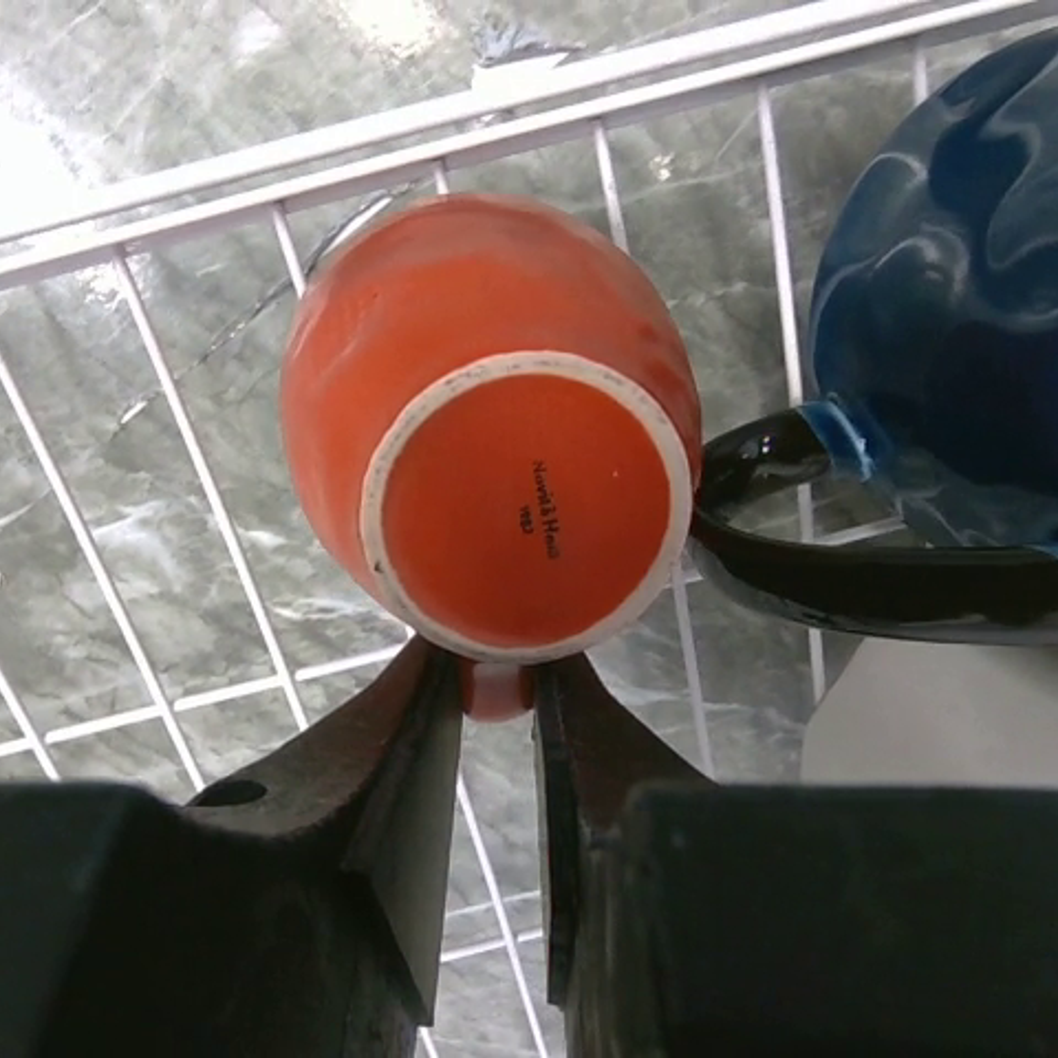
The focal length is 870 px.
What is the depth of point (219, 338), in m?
0.186
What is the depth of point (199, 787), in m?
0.232
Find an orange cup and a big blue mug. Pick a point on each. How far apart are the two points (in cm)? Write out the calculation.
Orange cup: pixel (494, 417), depth ~ 9.2 cm
Big blue mug: pixel (1012, 314), depth ~ 10.3 cm
Offset across the image ~ 6.3 cm
Depth offset = 10.3 - 9.2 = 1.1 cm
Distance = sqrt(offset across the image**2 + depth offset**2) = sqrt(6.3**2 + 1.1**2) = 6.4 cm
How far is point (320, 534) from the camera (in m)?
0.113
